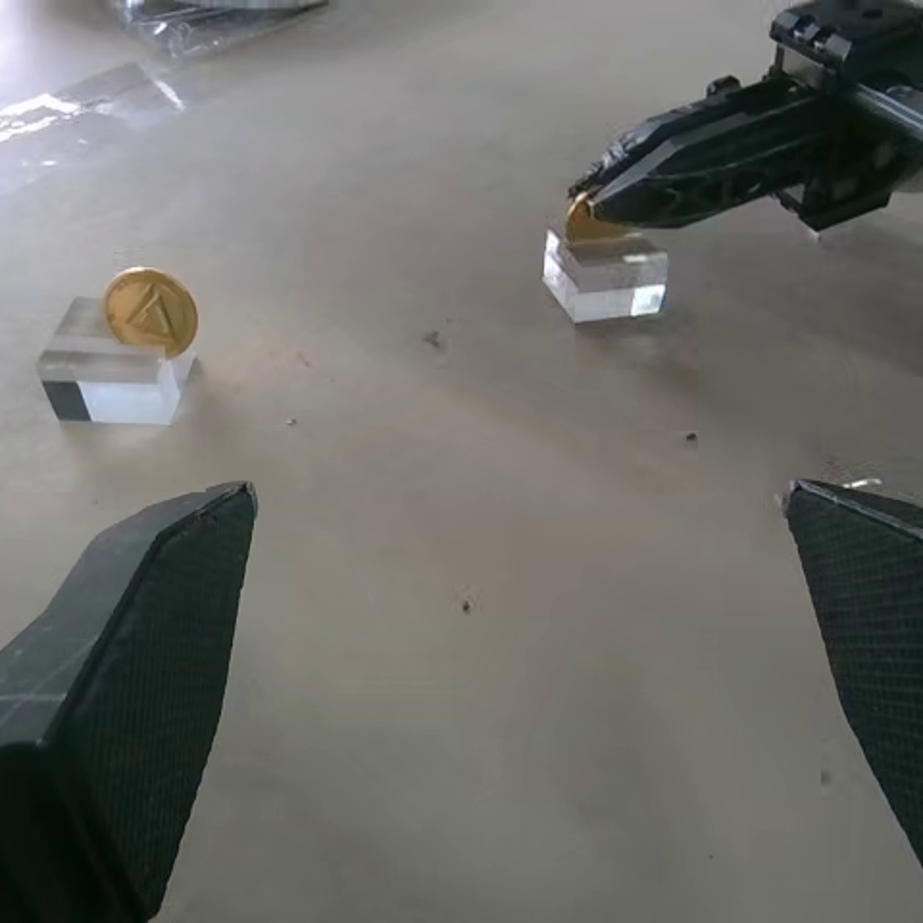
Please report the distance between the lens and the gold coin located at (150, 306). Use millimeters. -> About 191 mm
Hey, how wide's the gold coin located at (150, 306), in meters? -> About 0.02 m
